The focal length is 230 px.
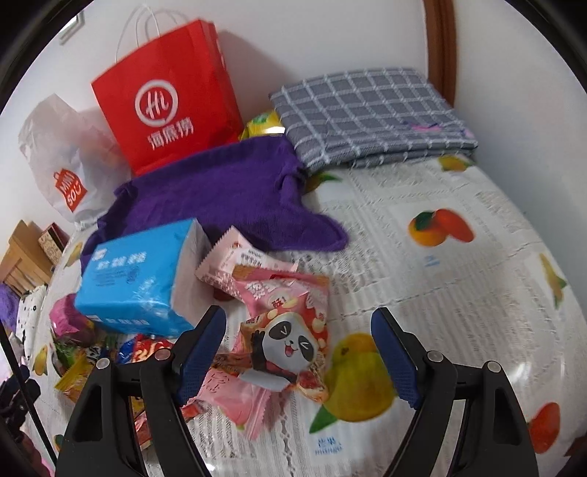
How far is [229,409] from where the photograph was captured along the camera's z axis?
0.11 metres

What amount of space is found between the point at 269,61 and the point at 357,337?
47.7 centimetres

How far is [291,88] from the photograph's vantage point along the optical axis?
342 millimetres

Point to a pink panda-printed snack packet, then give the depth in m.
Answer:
(290, 338), 0.115 m

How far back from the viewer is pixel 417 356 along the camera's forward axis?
0.234ft

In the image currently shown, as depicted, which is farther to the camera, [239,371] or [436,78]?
[436,78]

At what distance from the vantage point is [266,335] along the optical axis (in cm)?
10.9

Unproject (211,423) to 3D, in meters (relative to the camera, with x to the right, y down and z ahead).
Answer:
(-0.062, 0.124, 0.117)

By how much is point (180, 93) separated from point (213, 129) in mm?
90

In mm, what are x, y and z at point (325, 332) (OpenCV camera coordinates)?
(18, 53, 137)

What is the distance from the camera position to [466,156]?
29.5 cm

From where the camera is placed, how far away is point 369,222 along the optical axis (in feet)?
0.72

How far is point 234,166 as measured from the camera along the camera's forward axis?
336 millimetres

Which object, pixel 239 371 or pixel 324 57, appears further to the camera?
pixel 324 57

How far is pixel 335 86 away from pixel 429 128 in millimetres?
184

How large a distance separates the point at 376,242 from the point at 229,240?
0.435 ft

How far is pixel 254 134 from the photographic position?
0.34m

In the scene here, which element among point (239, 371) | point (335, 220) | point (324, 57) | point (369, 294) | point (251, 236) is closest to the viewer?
point (239, 371)
